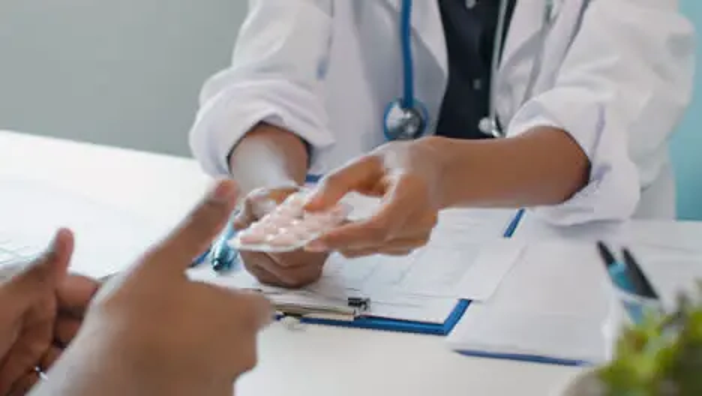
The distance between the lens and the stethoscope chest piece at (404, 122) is 1.75 metres.
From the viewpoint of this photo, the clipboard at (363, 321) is 1.30 metres away.
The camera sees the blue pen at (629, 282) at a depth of 1.09 metres.
